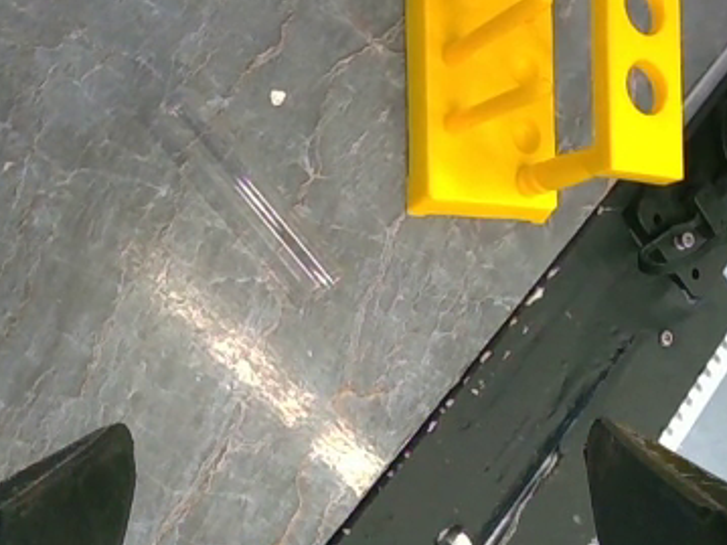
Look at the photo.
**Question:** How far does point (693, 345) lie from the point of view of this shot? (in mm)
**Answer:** 440 mm

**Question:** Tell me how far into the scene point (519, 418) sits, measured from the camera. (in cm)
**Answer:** 38.5 cm

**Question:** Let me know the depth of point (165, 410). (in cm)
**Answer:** 31.1 cm

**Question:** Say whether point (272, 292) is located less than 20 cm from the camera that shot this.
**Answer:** Nope

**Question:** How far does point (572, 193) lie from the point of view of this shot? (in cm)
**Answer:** 41.4 cm

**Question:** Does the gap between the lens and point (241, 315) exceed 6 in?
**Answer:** Yep

